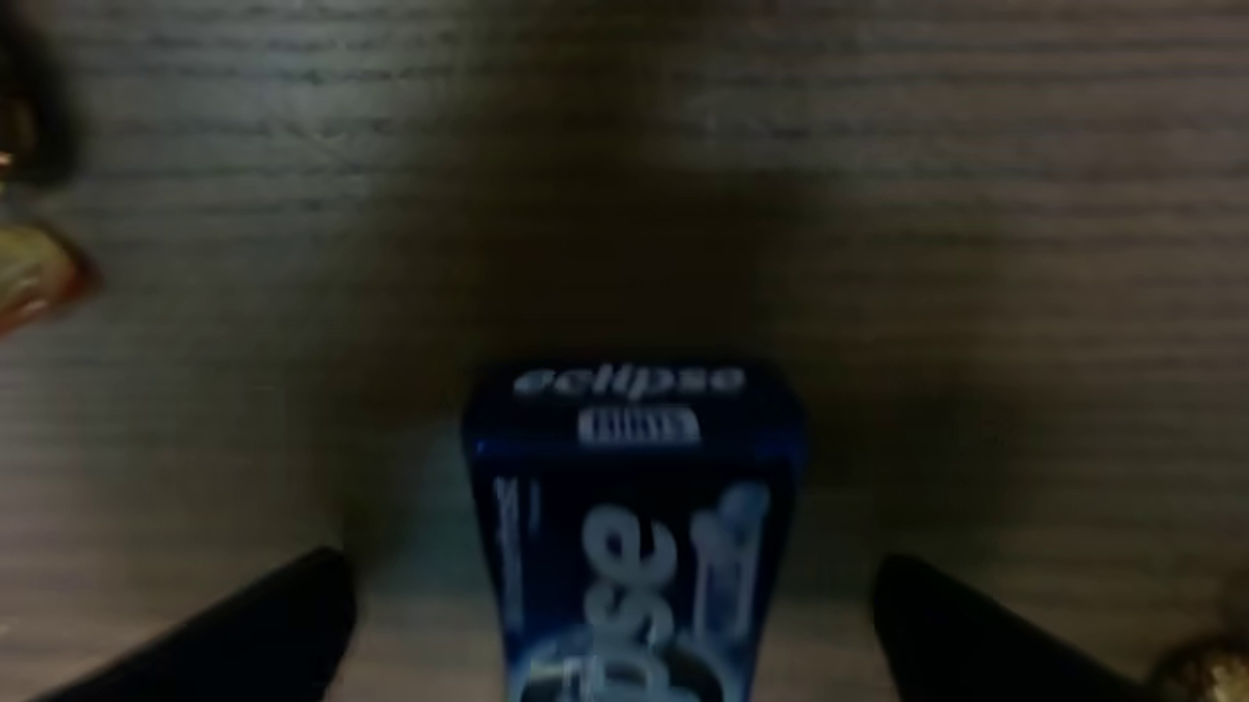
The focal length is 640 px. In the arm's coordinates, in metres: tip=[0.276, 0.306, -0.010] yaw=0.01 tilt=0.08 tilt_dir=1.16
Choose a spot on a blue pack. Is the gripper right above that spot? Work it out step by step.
Blue pack: at (635, 527)
Where the gripper would land: (623, 553)
Error right in the image ≈ 0.000 m
Error up in the image ≈ 0.025 m
Image right, in the arm's axes = (cos(yaw), sin(yaw)) = (cos(0.01), sin(0.01)) = (1.000, 0.010)
Image up, in the arm's axes = (-sin(yaw), cos(yaw)) = (-0.010, 1.000)
Move = error right * image right + error up * image up = 0.000 * (1.000, 0.010) + 0.025 * (-0.010, 1.000) = (0.000, 0.025) m
Goal = tip + move = (0.276, 0.306) + (0.000, 0.025) = (0.276, 0.331) m
Distance to move = sqrt(0.000^2 + 0.025^2) = 0.025 m
Lined up (within 0.02 m)? 0.025 >= 0.02, so no
